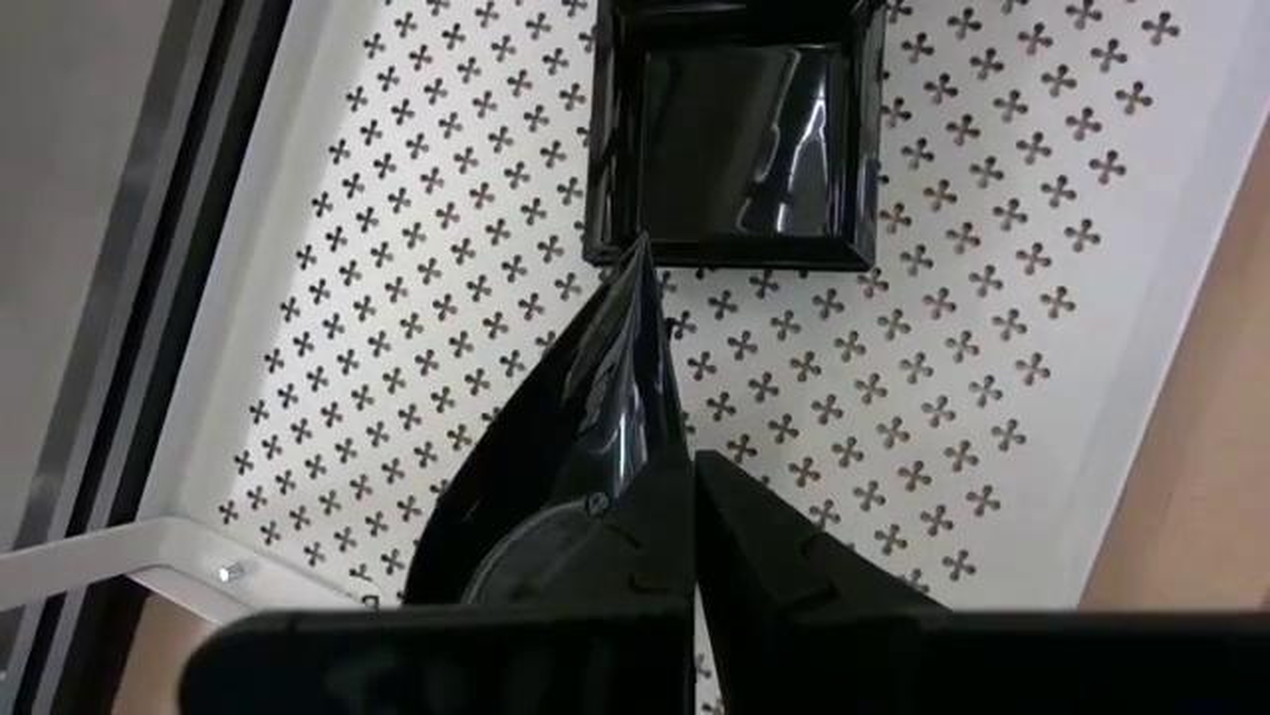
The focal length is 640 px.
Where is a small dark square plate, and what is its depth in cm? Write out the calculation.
Position in the image: (739, 82)
Opposite edges: (593, 128), (878, 136)
Span in pixels = √((878 - 593)² + (136 - 128)²) = 285 px
True span ≈ 6.5 cm
Distance = focal length · true span / span in pixels = 640 · 6.5 / 285 = 14.6 cm
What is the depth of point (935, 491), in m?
0.149
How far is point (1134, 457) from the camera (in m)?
0.140
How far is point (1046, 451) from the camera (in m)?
0.143
